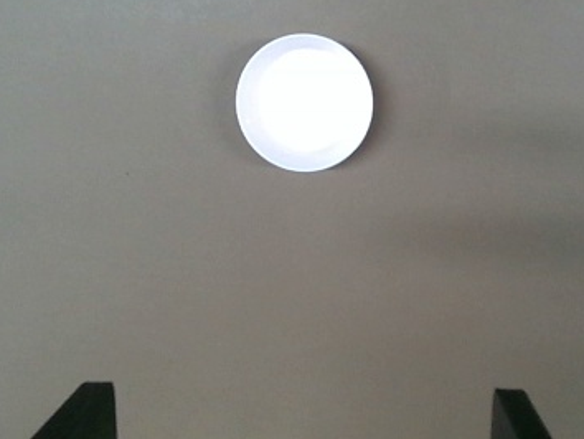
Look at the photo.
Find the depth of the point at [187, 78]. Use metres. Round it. 0.61 metres
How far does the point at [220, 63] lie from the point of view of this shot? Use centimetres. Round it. 60 centimetres
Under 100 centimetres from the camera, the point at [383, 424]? Yep
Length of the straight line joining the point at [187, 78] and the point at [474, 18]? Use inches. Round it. 11 inches
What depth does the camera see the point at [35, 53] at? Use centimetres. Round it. 62 centimetres
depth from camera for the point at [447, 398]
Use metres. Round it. 0.66 metres
